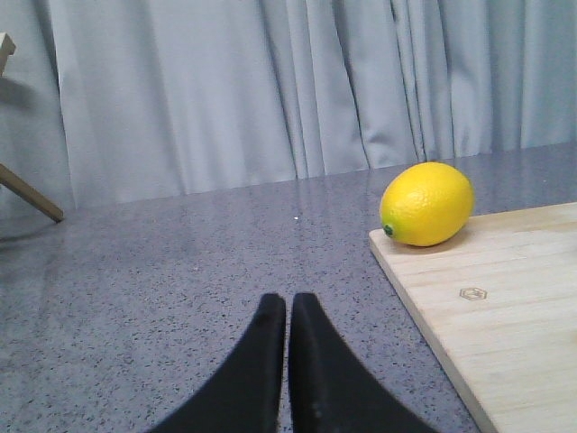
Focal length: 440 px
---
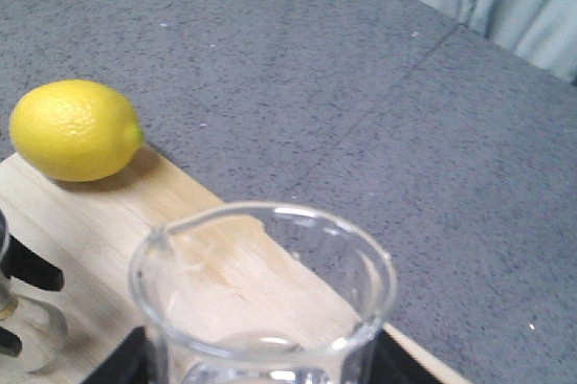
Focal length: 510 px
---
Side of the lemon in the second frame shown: left.
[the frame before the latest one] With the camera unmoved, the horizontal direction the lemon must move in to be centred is left.
